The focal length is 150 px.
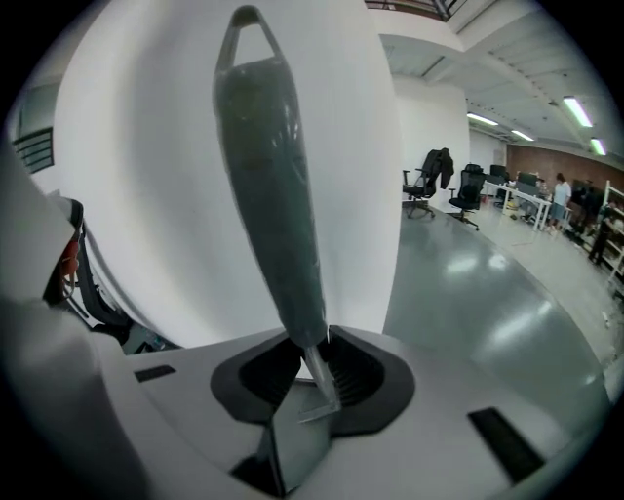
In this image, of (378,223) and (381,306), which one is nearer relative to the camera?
(378,223)

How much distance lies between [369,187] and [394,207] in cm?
4.2

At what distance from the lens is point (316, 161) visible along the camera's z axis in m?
0.138

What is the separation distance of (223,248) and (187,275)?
0.398ft

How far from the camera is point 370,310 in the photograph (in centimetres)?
24.0

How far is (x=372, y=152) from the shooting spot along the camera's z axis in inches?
5.07

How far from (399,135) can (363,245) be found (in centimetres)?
13.6

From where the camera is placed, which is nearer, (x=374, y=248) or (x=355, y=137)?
(x=355, y=137)

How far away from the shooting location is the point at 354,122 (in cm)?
11.5

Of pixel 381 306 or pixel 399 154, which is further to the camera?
pixel 381 306

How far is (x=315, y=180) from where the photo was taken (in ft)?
0.481

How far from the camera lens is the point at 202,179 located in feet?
0.517

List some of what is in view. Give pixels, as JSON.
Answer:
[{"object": "broom", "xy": [267, 175]}, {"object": "white wall", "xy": [147, 194]}]

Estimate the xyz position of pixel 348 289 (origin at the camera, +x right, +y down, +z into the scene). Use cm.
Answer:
(5.2, 5.9, 21.6)

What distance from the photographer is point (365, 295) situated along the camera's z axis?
22.3 cm

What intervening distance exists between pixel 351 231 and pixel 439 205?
11.126 feet

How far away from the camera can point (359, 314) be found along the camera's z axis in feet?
0.807

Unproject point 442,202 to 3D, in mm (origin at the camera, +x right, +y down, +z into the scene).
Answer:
(2546, -962, 2303)
